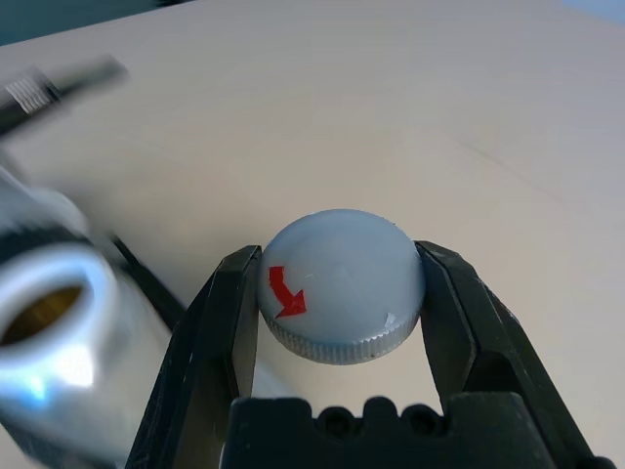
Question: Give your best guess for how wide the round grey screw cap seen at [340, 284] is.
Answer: About 5.0 cm

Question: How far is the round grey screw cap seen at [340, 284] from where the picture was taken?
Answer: About 11.4 cm

